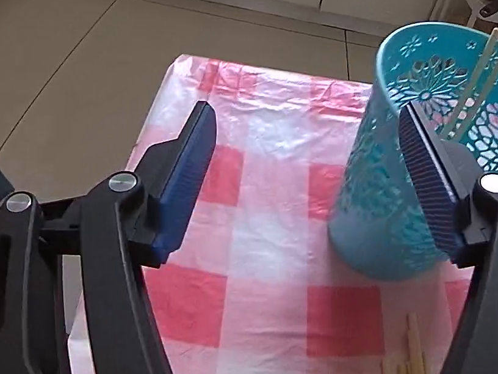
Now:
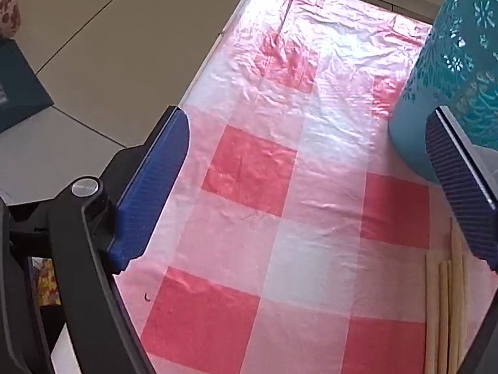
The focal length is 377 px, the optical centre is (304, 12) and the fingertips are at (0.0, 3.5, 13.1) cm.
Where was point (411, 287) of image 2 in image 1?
out of view
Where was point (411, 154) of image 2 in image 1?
[355, 256]
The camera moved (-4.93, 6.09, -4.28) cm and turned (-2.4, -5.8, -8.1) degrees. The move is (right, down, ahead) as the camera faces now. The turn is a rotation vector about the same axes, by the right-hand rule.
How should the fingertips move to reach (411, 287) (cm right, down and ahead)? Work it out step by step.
Match in image 1: out of view, so can't triangulate
Depth ≈ 19.0 cm
Right of the camera ≈ 7.0 cm
Down from the camera ≈ 18.0 cm
Offset = (right, down, depth) - fingertips = (7.0, 18.0, 19.0) - (0.0, 3.5, 13.1) = (7.0, 14.5, 5.9) cm
Between the fingers? no
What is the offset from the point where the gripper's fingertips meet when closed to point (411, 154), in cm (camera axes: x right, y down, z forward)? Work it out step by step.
Match in image 1: (355, 256)
Lens distortion: too large to triangulate
Depth ≈ 27.1 cm
Right of the camera ≈ 8.3 cm
Down from the camera ≈ 11.1 cm
Offset = (right, down, depth) - fingertips = (8.3, 11.1, 27.1) - (0.0, 3.5, 13.1) = (8.3, 7.6, 14.0) cm
Between the fingers? no
